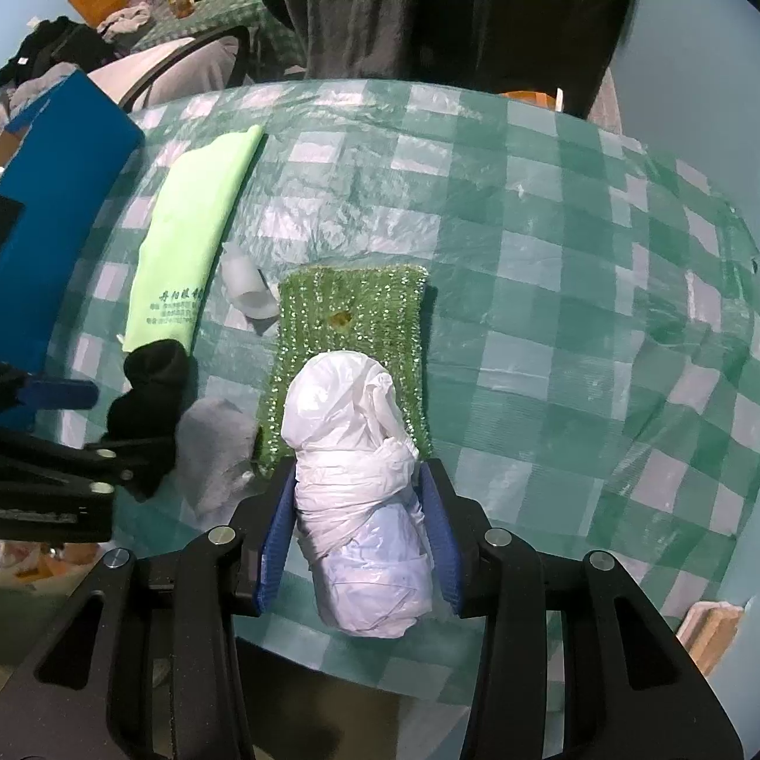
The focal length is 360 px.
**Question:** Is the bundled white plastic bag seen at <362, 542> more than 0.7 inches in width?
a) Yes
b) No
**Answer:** a

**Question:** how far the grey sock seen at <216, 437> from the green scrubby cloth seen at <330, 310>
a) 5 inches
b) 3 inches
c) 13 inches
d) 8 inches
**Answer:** b

